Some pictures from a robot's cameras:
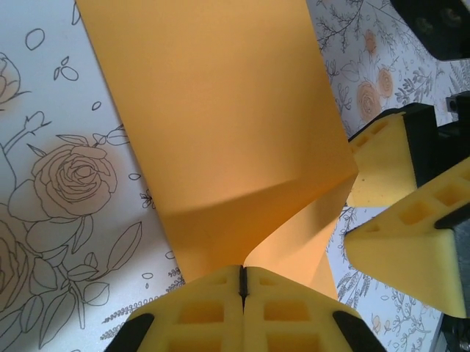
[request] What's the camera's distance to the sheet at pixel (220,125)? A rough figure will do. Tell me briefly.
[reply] It's roughly 13 cm from the lens.
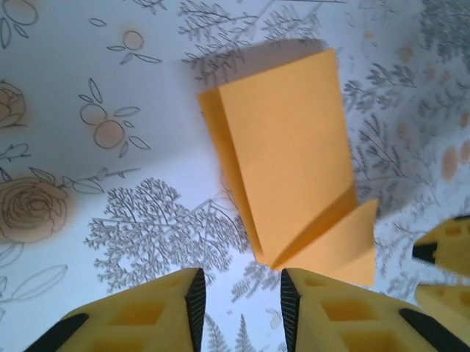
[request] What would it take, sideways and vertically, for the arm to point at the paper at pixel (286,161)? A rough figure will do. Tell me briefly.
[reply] You'd go 3 cm to the right and 1 cm up.
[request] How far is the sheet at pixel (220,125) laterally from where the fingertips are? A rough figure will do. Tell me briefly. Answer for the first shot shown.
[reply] I'd say 1 cm to the left.
